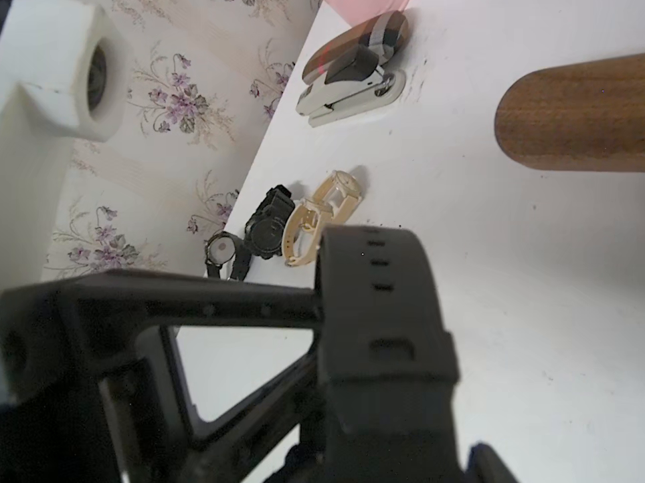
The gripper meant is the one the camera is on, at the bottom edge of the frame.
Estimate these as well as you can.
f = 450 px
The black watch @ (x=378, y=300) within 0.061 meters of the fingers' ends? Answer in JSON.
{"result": true}
